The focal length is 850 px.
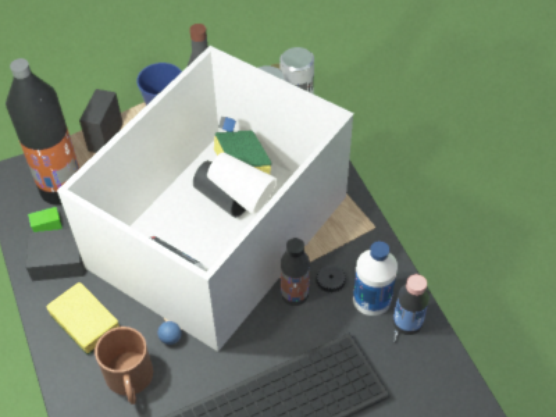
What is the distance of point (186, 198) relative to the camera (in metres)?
1.608

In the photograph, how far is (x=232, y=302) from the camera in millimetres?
1361

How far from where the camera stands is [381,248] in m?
1.352

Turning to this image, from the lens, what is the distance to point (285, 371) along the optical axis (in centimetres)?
136.6

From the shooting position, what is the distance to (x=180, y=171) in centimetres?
163.5

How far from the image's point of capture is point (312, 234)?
5.052 ft

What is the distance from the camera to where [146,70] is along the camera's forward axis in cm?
169.6

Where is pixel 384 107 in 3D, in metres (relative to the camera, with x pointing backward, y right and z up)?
(-2.726, 0.334, 0.315)

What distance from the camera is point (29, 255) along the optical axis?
1481 mm

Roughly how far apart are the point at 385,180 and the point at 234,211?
105.3cm

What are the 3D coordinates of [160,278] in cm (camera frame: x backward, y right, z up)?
(-133.8, -18.6, -11.1)

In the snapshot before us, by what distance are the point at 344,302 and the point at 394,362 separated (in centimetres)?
14.0

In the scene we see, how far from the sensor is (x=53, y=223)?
1553 mm

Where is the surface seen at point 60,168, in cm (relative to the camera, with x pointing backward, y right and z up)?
(-153.3, -39.4, 7.2)

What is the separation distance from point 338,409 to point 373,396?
6.1cm

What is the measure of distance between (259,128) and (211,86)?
0.382 ft

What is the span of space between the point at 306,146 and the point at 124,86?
1.392m
